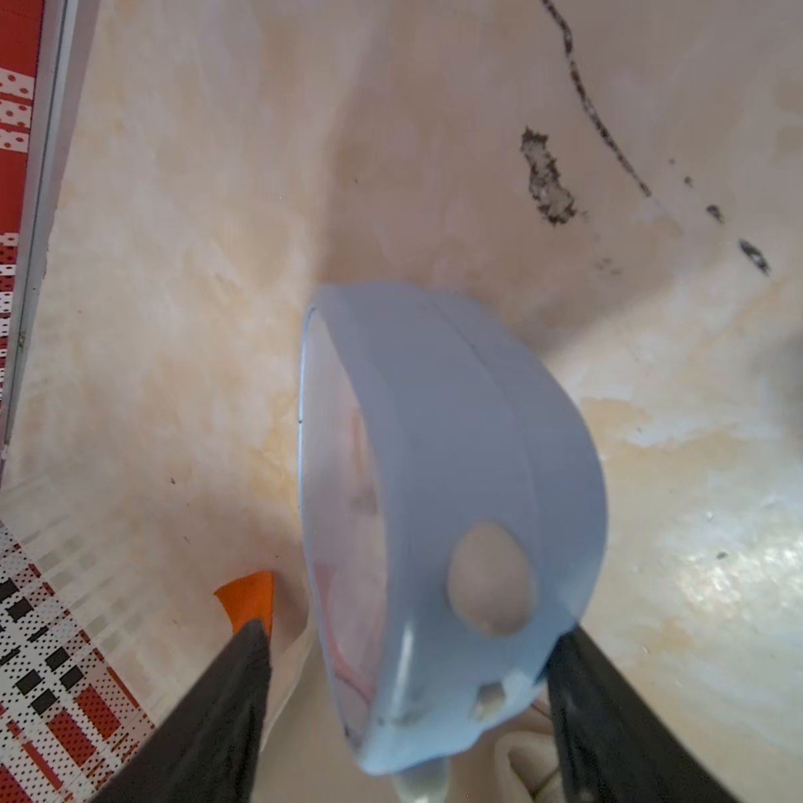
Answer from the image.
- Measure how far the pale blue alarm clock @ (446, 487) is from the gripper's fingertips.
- 44 millimeters
